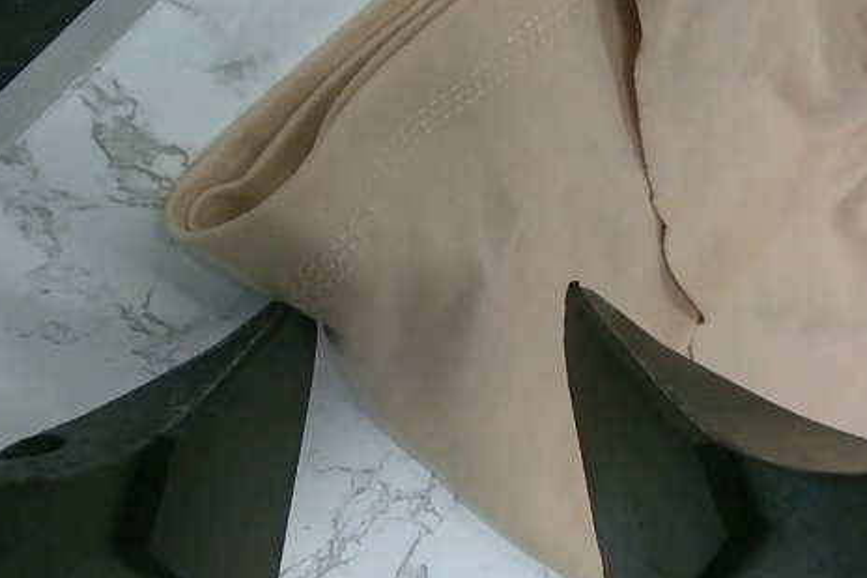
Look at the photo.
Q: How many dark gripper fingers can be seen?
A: There are two dark gripper fingers.
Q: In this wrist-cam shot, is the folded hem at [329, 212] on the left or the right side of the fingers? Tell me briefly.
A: Left, that's it.
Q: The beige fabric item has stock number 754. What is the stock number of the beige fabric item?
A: The beige fabric item's stock number is 754.
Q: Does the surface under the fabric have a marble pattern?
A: Yes, it does.
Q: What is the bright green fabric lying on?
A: The fabric is beige, not bright green, and it lies on a white marble-patterned surface.
